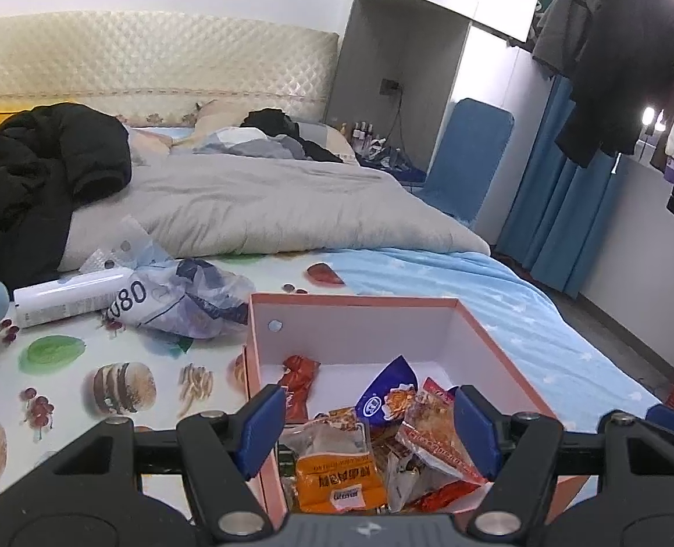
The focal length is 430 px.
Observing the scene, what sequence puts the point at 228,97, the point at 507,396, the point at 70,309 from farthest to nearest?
the point at 228,97 > the point at 70,309 > the point at 507,396

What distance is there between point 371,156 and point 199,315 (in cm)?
173.5

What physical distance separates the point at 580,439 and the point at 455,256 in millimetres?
995

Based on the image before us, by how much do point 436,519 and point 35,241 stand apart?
797 millimetres

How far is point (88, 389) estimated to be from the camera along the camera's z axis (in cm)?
48.4

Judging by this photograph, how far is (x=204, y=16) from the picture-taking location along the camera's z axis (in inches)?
65.35

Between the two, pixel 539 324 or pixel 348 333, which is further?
pixel 539 324

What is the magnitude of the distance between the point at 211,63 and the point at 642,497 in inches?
82.11

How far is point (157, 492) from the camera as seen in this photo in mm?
386

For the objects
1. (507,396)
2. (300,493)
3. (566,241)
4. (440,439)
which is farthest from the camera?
(566,241)

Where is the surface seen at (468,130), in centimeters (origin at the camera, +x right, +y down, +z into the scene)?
(58.9, -66.0, 185.9)

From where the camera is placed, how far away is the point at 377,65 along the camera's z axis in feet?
6.983

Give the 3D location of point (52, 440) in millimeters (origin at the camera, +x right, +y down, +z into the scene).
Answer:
(-336, 187, 402)

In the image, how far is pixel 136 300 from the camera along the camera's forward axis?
1.955ft

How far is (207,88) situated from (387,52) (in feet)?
3.123

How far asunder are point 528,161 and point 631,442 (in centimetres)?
263.2

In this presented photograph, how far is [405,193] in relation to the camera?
1260 mm

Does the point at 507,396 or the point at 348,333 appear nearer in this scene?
the point at 507,396

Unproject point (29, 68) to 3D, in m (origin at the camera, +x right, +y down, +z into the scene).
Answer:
(-1.343, -0.894, 1.373)

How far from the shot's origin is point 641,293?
6.368 ft

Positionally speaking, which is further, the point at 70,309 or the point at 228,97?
the point at 228,97

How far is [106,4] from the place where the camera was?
147.6cm

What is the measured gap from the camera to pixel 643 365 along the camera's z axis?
1.886 metres
